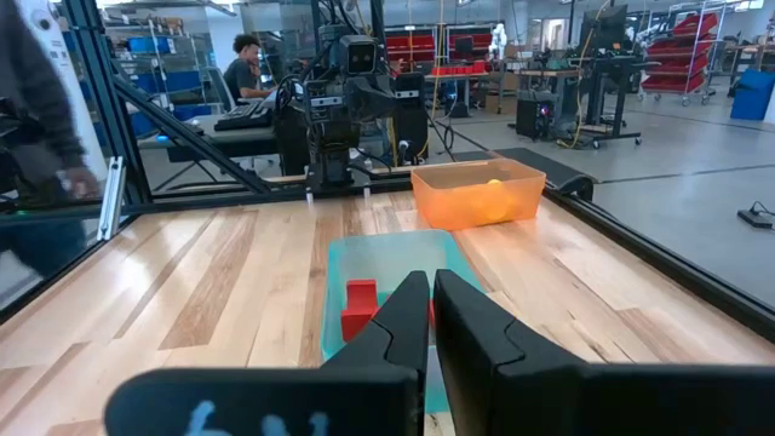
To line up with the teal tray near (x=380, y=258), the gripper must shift left.
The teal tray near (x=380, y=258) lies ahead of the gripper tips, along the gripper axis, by 0.285 metres.
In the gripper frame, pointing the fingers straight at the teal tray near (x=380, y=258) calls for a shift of 0.026 metres left and 0.132 metres down.
